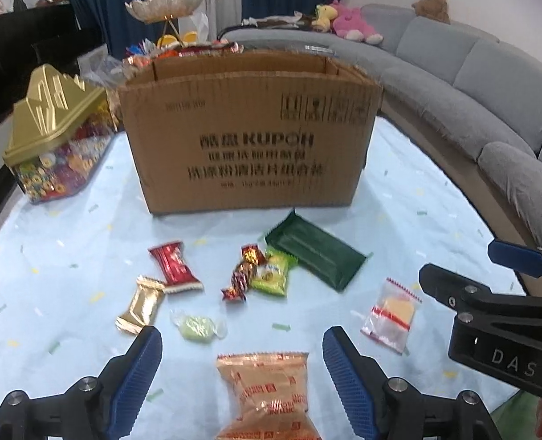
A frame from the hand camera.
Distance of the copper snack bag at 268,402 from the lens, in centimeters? 13.1 cm.
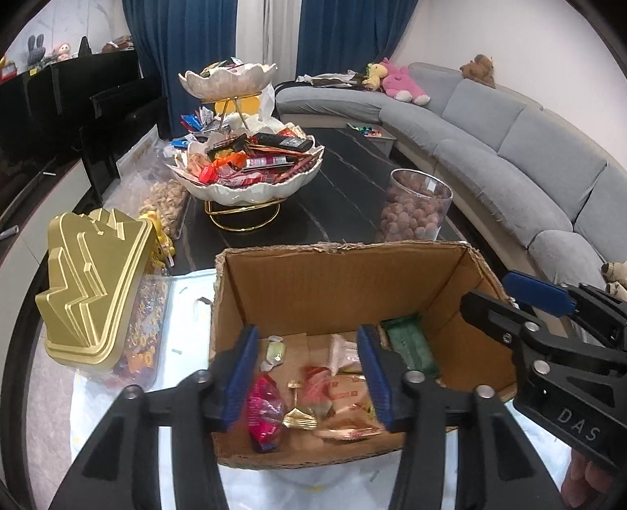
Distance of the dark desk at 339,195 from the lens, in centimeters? 53.3 cm.
